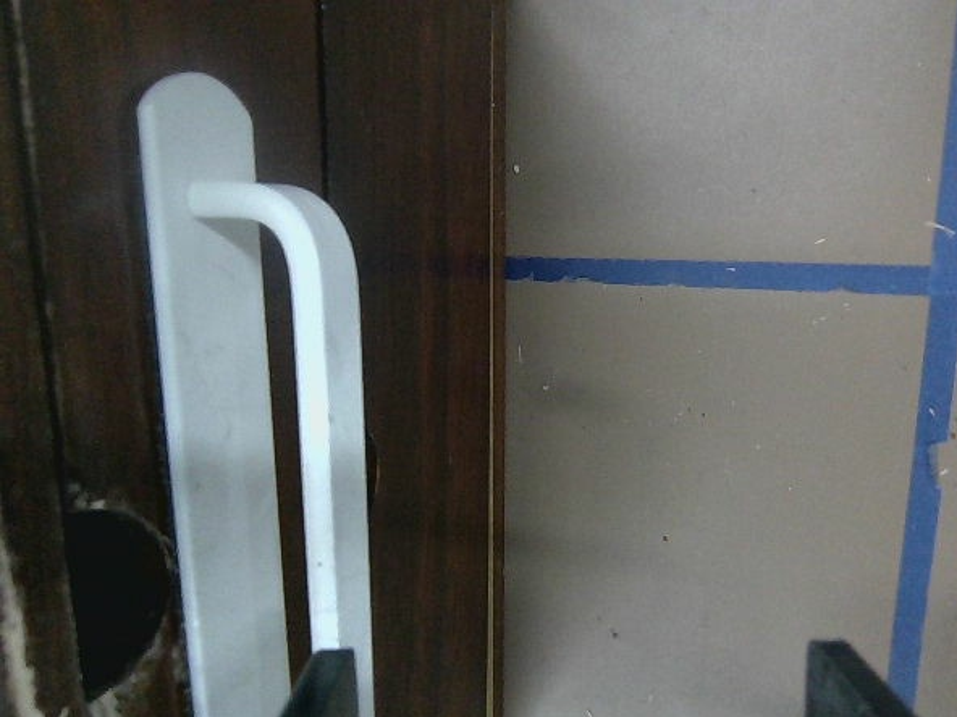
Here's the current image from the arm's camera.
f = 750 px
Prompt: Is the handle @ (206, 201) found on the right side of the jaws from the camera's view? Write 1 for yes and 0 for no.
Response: 0

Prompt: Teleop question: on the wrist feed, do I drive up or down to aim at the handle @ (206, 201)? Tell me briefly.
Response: Move up in the image.

